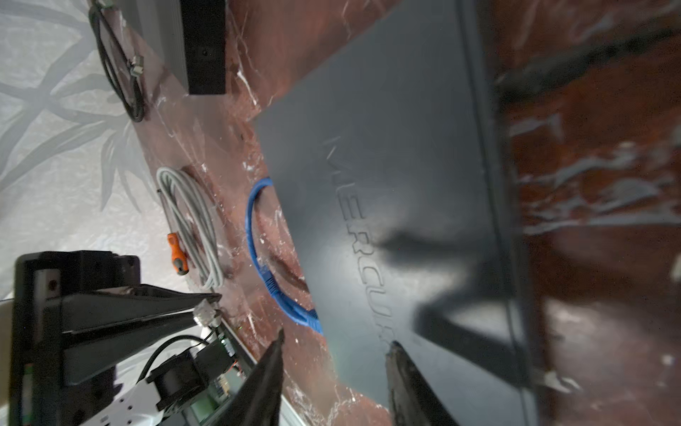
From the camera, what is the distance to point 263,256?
10.01 inches

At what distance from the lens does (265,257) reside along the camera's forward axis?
252 mm

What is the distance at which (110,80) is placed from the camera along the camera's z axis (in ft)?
1.47

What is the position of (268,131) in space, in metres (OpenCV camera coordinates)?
(-0.032, -0.039, 0.120)

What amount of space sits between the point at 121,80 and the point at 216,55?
44.0 cm

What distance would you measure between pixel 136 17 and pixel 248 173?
0.15 metres

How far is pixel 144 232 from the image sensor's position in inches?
24.70

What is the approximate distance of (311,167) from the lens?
10.9 cm

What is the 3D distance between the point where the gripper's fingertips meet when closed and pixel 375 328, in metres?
0.03

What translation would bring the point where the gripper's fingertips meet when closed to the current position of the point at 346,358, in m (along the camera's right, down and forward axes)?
(0.009, 0.030, 0.049)

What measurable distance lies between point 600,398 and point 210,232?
1.235ft

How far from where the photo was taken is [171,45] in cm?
17.1

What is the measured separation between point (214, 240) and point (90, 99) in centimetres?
45.3

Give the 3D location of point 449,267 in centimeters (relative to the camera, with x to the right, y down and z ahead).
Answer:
(3.9, 1.7, 8.0)

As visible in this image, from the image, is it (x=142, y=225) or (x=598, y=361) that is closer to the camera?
(x=598, y=361)

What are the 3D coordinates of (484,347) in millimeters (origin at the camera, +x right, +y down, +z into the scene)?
(51, 42, 81)

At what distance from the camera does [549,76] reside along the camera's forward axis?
0.07 metres

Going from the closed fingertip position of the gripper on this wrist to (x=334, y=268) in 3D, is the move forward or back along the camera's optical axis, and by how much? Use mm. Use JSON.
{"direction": "forward", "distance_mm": 29}

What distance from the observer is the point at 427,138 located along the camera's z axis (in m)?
0.07

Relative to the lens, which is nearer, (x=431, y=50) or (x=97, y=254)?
(x=431, y=50)

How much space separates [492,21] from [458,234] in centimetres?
6.1

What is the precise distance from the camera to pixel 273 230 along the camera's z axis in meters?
0.22

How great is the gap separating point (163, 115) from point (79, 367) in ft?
1.00

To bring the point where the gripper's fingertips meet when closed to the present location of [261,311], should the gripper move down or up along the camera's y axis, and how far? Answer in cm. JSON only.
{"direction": "down", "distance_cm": 7.0}

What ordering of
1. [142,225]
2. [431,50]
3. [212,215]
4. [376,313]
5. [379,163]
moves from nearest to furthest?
[431,50] < [379,163] < [376,313] < [212,215] < [142,225]

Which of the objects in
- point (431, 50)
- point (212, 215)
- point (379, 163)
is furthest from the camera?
point (212, 215)

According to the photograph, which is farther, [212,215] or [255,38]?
[212,215]
